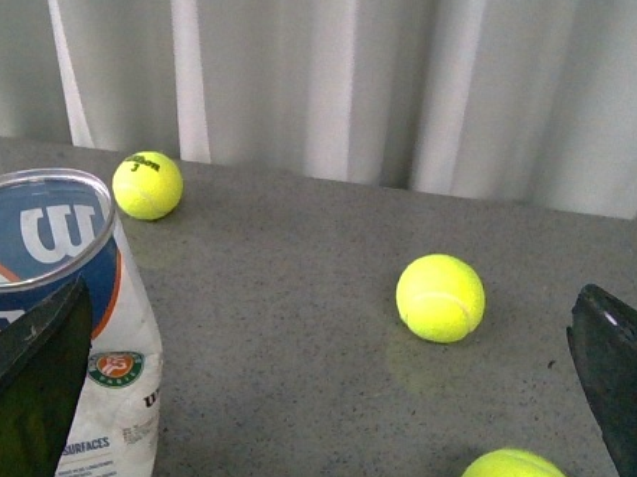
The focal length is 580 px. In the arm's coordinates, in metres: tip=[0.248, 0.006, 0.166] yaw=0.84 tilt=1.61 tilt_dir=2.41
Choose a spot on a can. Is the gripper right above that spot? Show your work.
Can: at (126, 411)
Spot straight below the gripper: below the picture
Gap right in the picture ≈ -0.077 m
Gap up in the picture ≈ 0.098 m
Picture right, in the arm's axes = (cos(yaw), sin(yaw)) = (cos(0.84), sin(0.84)) = (0.667, 0.745)
Picture up, in the arm's axes = (-sin(yaw), cos(yaw)) = (-0.745, 0.667)
Move = gap right × picture right + gap up × picture up = -0.077 × (0.667, 0.745) + 0.098 × (-0.745, 0.667) = (-0.124, 0.008) m
Target = tip + move = (0.248, 0.006) + (-0.124, 0.008) = (0.124, 0.014) m
Distance to move = √((-0.124)² + 0.008²) = 0.124 m
Lined up (within 0.02 m)? 0.124 ≥ 0.02, so no
